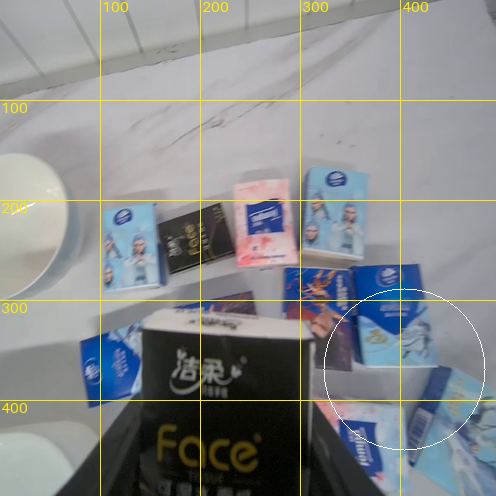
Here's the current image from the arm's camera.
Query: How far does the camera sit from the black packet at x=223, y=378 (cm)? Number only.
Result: 7.0
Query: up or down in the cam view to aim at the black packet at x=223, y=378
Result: up
